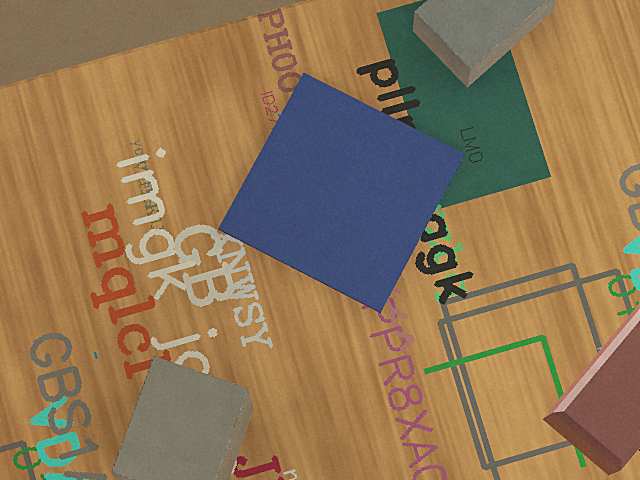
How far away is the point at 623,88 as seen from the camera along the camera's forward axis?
1.106 meters

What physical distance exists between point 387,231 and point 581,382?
0.373 meters

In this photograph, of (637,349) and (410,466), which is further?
(410,466)

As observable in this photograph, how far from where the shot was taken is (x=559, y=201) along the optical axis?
109.5 centimetres

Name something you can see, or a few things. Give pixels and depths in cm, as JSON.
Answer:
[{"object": "tile", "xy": [341, 192], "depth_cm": 109.5}]

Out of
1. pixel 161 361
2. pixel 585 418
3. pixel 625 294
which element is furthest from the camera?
pixel 625 294

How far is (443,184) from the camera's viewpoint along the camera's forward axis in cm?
109.5

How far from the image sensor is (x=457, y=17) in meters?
1.082

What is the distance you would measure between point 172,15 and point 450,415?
0.686 m

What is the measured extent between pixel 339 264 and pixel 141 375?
0.096 meters

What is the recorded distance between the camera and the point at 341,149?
3.604 feet

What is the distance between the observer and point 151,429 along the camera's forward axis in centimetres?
101.5

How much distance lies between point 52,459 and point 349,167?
0.177m

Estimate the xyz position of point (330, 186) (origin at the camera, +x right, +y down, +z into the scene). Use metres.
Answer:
(0.004, -0.023, 1.095)

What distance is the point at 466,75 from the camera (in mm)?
1091

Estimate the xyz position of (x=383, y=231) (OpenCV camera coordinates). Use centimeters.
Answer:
(2.7, -0.4, 109.1)

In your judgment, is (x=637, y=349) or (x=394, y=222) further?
(x=394, y=222)

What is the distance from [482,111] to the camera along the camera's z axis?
1104 mm
